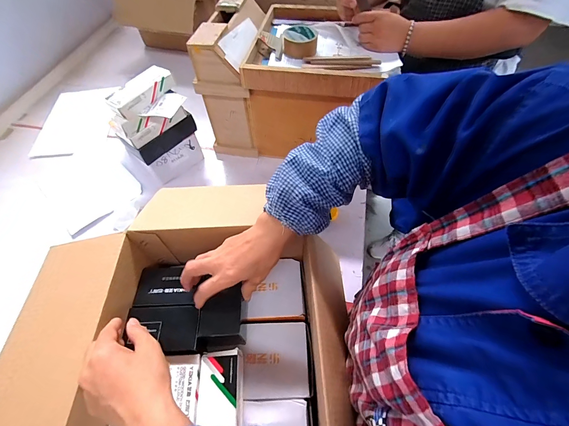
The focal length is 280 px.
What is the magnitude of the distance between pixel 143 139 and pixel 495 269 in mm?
708

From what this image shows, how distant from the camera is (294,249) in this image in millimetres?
492

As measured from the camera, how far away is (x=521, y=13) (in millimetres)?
546

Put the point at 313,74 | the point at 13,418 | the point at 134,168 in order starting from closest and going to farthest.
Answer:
the point at 13,418 → the point at 313,74 → the point at 134,168

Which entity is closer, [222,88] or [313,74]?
[313,74]

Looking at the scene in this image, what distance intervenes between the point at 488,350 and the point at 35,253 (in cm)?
94.0

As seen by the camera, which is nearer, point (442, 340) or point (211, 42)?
point (442, 340)

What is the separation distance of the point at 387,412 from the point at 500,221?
0.562 ft

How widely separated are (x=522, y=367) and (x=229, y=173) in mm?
764

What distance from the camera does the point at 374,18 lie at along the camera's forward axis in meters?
0.629

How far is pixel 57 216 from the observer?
2.509 ft

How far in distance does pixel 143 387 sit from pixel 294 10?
886mm

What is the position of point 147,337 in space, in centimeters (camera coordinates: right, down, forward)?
(-14.6, 13.3, 30.0)

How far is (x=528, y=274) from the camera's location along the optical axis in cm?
16.0

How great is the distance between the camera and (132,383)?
26.0 cm

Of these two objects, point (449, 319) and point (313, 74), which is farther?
point (313, 74)

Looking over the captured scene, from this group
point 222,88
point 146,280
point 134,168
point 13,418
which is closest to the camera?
point 13,418

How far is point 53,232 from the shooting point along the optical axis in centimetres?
74.2

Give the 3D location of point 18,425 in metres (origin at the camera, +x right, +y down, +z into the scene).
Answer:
(-0.284, 0.227, 0.300)

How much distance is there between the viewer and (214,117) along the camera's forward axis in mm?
766

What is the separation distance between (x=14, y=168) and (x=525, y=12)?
52.69 inches

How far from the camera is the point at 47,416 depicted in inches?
11.73

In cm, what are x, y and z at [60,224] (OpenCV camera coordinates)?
(-59.7, 3.2, 74.8)
